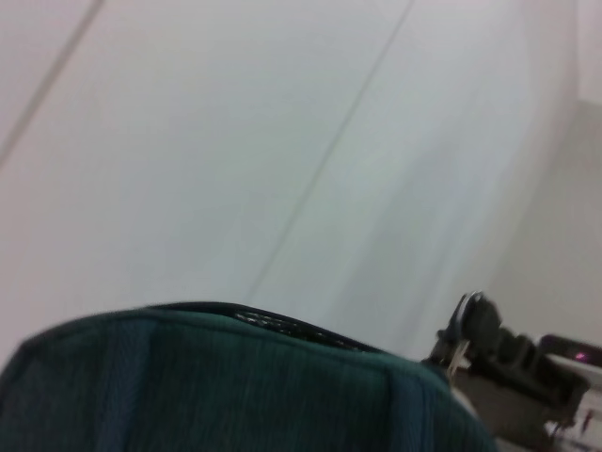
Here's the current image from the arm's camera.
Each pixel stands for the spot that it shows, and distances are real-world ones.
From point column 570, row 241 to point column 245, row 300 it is 113.0 cm.
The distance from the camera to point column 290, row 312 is 80.1 cm.
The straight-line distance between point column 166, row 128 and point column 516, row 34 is 77.7 cm.
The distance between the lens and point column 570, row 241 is 152.1 cm.
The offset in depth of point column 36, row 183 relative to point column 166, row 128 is -7.6 cm.
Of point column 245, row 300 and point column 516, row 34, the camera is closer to point column 245, row 300.
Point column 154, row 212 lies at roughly 54.7 cm from the camera.
